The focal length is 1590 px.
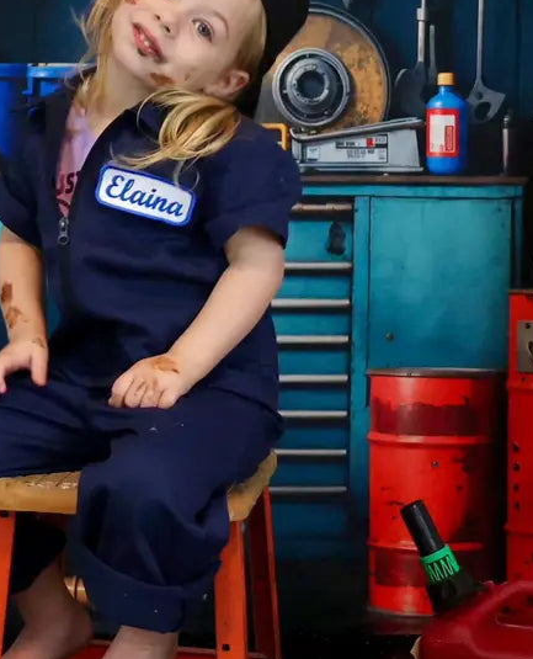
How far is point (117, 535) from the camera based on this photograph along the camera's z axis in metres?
1.77

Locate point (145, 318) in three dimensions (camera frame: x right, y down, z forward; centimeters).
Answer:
(-15, -1, 196)

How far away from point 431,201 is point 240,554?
1.07 metres

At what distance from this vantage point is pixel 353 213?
2.77 m

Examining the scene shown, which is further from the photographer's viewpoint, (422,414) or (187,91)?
(422,414)

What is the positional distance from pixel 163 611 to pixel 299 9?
77 cm

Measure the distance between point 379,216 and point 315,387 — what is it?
1.06 feet

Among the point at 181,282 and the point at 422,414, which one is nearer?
the point at 181,282

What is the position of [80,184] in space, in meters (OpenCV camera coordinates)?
(-0.24, -0.18, 2.00)

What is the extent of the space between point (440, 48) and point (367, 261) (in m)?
0.40

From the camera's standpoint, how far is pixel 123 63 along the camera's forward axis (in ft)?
6.59

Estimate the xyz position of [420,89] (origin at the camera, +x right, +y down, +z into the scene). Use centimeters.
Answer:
(27, -42, 279)

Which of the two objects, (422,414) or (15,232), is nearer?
(15,232)

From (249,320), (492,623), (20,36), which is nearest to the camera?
(249,320)

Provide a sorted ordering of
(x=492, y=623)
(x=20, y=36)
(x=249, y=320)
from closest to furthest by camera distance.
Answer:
(x=249, y=320) → (x=492, y=623) → (x=20, y=36)

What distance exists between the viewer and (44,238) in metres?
2.06

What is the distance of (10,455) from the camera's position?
194cm

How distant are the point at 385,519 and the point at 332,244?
0.49 m

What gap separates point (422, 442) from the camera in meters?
2.80

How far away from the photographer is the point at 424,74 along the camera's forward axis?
2788 millimetres

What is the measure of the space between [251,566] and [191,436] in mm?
400

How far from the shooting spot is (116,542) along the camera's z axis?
178 cm

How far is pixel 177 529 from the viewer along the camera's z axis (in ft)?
5.78
